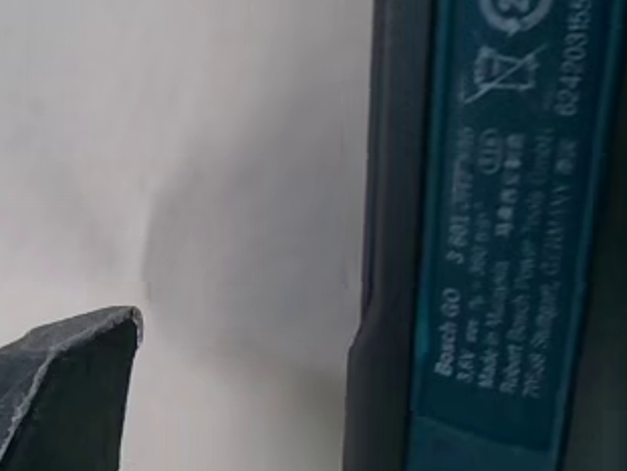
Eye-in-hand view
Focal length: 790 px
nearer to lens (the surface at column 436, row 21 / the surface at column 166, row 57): The surface at column 436, row 21.
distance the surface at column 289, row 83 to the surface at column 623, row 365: 5 cm.
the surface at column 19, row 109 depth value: 10 cm.
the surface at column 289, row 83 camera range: 9 cm.
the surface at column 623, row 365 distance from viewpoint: 7 cm.
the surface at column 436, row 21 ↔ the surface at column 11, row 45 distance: 6 cm.
